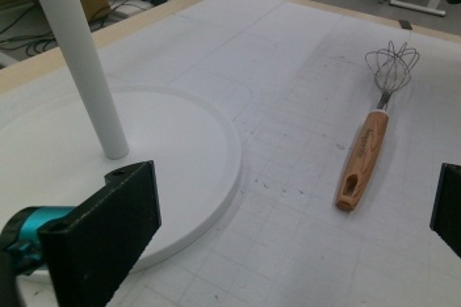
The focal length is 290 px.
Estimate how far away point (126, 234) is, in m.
0.07
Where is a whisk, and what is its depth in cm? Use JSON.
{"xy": [390, 62], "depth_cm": 43.0}
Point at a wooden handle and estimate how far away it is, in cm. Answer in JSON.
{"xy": [361, 159], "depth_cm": 24.8}
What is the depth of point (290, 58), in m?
0.41
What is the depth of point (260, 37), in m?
0.45
